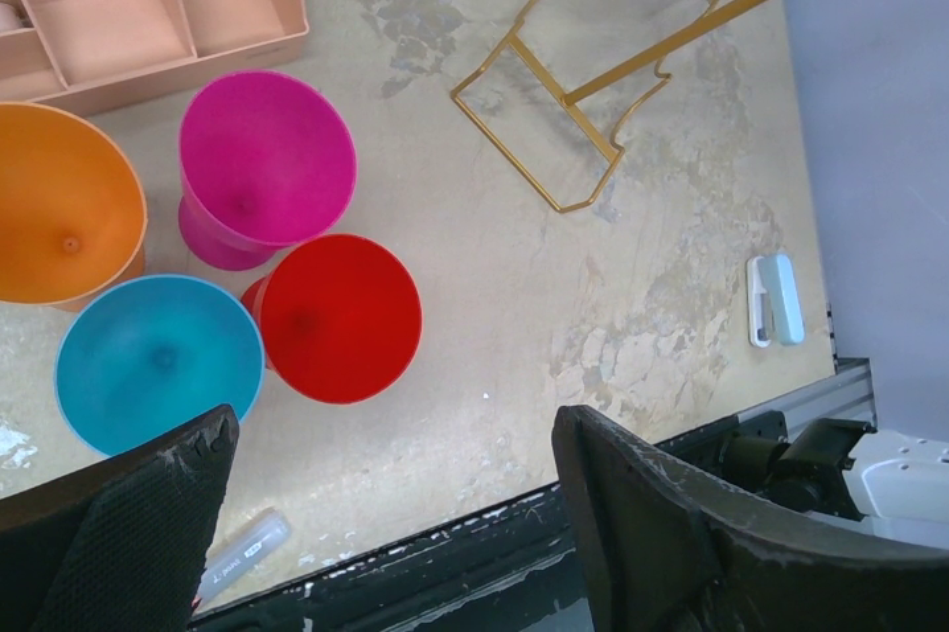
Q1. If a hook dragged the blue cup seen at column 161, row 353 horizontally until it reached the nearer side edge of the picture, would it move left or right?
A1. Left.

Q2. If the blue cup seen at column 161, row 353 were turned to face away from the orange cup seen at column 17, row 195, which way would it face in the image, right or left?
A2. Right.

